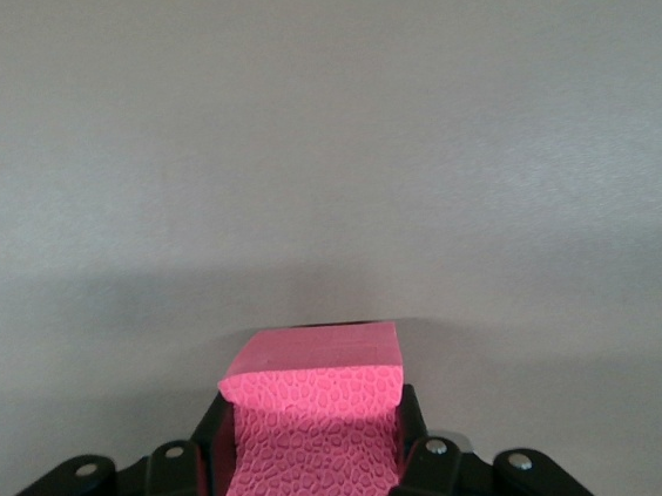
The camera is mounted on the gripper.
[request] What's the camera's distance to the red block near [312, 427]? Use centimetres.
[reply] 14.3 cm.
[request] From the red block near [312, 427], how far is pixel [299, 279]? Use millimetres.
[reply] 87 mm.
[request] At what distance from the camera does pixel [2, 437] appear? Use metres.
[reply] 0.235 m.
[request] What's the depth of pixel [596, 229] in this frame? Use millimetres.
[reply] 207 mm.
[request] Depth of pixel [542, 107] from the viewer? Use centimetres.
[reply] 20.8 cm.
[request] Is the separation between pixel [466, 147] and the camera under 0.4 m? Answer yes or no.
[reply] Yes.
